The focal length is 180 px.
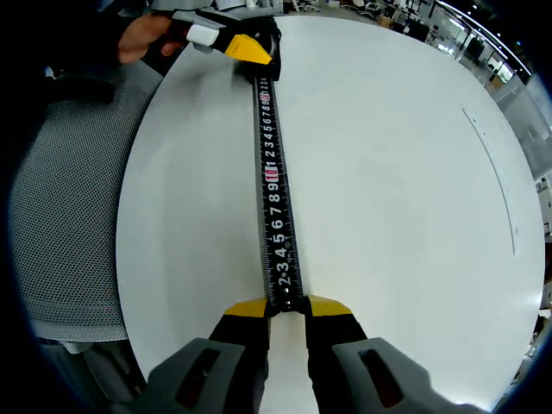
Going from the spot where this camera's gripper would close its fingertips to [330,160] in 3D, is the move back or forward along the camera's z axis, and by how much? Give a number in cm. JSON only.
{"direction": "forward", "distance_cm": 2.8}

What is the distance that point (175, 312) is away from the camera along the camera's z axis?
0.123 m

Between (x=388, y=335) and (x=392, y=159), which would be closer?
(x=388, y=335)

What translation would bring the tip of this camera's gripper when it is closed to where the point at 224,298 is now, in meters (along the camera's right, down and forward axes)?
(-0.049, 0.006, 0.001)

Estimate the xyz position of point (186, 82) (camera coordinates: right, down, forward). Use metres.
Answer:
(-0.154, -0.208, 0.207)

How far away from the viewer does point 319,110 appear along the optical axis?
0.559ft

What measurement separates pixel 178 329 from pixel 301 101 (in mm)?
259

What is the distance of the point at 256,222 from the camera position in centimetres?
14.2

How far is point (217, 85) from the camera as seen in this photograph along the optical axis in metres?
0.194

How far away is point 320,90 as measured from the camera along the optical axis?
0.593 feet

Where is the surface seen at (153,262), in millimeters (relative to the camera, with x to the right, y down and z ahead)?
(-122, 47, 135)

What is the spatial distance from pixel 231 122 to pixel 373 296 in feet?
0.693

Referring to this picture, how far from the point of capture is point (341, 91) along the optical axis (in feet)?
0.589

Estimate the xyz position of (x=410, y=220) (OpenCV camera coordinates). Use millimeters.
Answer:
(115, 7, 136)

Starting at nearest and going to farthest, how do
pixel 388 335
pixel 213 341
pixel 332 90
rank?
pixel 213 341 < pixel 388 335 < pixel 332 90

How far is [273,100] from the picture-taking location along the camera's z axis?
0.542 feet

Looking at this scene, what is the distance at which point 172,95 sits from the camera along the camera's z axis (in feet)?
0.656

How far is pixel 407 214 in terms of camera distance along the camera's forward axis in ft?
0.451

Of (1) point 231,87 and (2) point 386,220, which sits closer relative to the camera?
(2) point 386,220

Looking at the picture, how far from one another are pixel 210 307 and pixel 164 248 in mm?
67

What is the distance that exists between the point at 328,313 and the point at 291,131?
0.504 ft

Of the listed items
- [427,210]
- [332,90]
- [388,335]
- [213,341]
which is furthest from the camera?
[332,90]

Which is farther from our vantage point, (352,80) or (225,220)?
(352,80)

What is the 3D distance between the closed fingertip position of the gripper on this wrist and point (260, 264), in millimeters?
32

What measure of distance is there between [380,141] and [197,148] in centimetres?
18.8

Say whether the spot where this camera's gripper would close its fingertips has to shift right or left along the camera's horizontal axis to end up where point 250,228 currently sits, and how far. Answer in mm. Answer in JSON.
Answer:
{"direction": "left", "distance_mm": 29}
